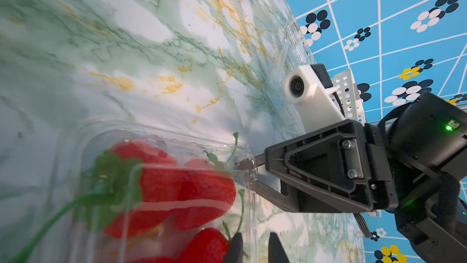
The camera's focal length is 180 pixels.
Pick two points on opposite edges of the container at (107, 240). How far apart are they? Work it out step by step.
True size: about 14.8 cm
Opposite edges: (40, 215), (255, 214)
Apparent size = sqrt((255 - 40)^2 + (215 - 214)^2) = 215 px
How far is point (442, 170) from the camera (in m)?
0.167
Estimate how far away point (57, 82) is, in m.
0.086
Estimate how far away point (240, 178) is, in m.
0.164
